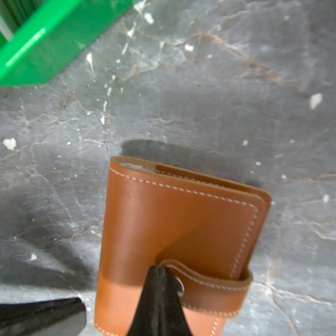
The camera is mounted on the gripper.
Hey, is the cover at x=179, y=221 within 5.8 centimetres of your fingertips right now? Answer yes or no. yes
